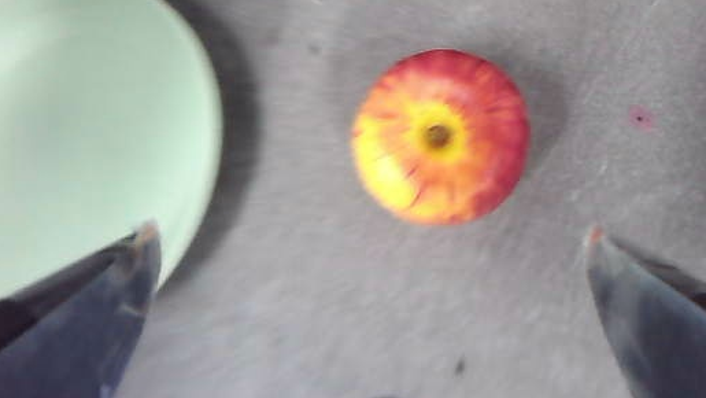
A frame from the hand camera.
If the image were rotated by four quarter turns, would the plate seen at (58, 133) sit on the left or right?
left
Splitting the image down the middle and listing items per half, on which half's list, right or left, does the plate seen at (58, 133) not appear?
right
